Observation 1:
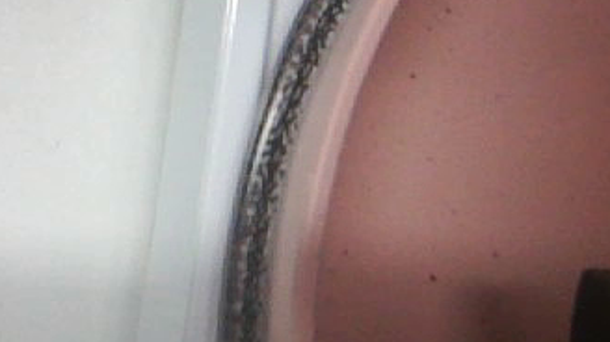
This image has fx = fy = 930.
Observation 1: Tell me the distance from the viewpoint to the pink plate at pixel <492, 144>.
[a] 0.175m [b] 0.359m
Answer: [a] 0.175m
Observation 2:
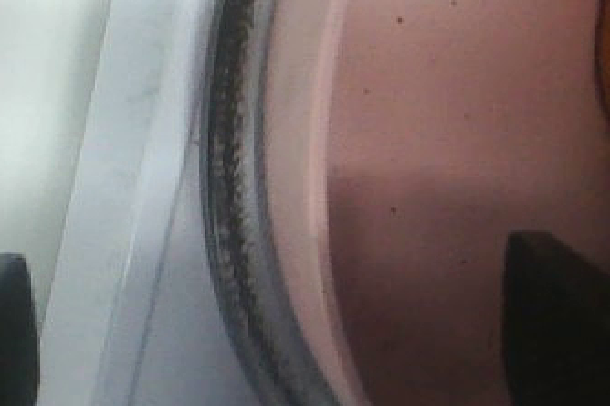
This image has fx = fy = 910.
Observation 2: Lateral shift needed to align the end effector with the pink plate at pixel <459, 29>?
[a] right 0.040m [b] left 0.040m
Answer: [a] right 0.040m
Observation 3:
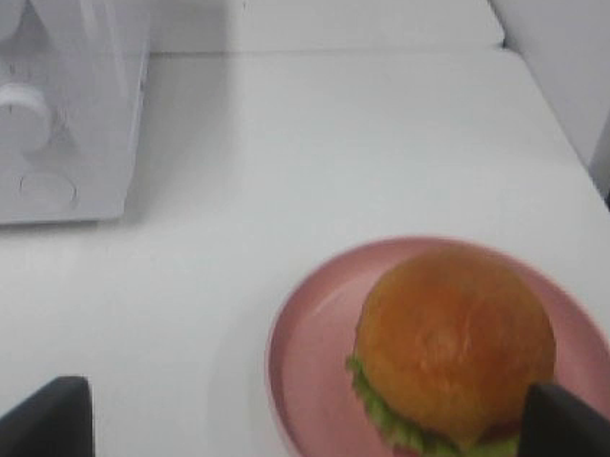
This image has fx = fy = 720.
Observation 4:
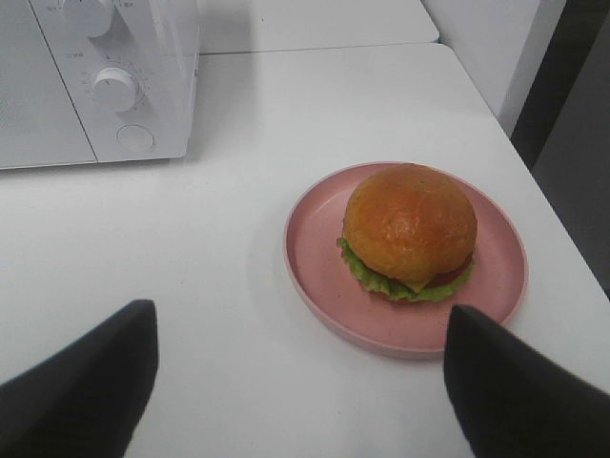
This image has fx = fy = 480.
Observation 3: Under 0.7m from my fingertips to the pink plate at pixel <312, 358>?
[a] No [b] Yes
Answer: [b] Yes
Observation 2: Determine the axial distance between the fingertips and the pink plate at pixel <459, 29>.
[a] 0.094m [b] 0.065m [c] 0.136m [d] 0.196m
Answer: [b] 0.065m
